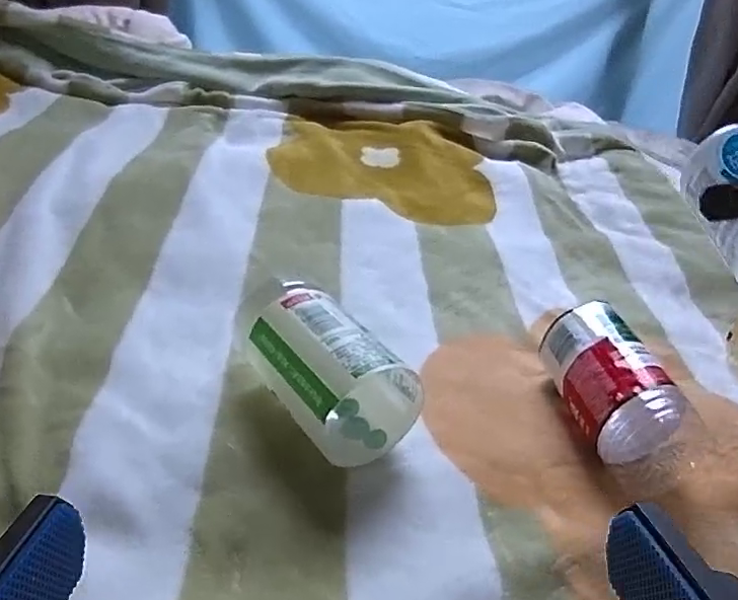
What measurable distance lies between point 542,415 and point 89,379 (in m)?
0.291

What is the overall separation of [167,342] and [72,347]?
6.5cm

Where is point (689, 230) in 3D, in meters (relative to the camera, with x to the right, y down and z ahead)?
(0.369, -0.084, 0.652)

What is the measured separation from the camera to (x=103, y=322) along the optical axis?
40.1cm

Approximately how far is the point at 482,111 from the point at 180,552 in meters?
0.656

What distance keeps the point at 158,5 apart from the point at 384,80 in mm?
491

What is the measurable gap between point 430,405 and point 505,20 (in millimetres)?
992

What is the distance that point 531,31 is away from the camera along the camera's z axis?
1.149m

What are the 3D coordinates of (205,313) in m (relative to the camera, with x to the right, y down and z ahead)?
(-0.115, 0.009, 0.432)

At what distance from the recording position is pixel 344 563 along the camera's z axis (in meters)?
0.281

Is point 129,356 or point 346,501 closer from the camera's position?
point 346,501

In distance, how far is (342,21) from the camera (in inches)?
44.19

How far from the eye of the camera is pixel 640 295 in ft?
1.835

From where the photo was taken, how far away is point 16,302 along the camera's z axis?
395 millimetres

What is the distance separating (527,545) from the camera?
30.7 cm

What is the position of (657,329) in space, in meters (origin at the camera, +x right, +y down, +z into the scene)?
(0.259, 0.024, 0.520)

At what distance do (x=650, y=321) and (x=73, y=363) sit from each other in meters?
0.471

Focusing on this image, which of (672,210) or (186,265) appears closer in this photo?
(186,265)

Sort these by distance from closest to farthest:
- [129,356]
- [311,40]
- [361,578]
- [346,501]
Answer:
1. [361,578]
2. [346,501]
3. [129,356]
4. [311,40]

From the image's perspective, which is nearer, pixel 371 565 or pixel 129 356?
pixel 371 565

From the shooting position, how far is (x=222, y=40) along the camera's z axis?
44.88 inches

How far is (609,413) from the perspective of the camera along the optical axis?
34.9 centimetres

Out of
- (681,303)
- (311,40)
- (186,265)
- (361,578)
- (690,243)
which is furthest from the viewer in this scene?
(311,40)
